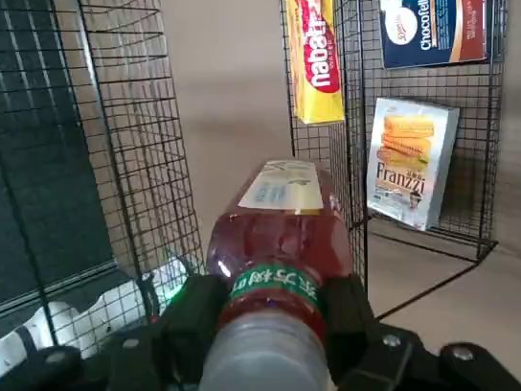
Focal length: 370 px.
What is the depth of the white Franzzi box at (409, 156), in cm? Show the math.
Real span ≈ 15.8 cm
Edges: (400, 221), (418, 102)
Apparent span = √((418 − 400)² + (221 − 102)²) = 120 px
Depth = focal length × real span ÷ apparent span = 370 × 15.8 ÷ 120 = 48.7 cm
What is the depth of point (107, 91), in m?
1.227
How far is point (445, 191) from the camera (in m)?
0.495
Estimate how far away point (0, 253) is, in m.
1.464
